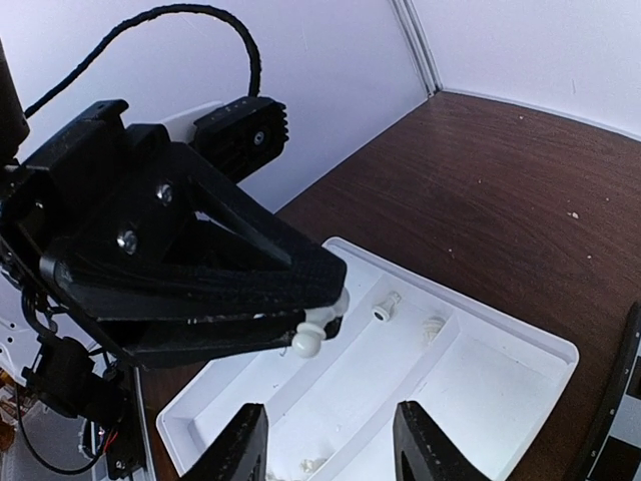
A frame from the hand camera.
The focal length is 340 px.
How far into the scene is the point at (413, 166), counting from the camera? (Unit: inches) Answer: 18.1
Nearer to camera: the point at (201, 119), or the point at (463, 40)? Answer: point at (201, 119)
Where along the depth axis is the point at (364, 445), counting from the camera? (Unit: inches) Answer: 9.1
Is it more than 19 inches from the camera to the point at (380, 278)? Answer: nope
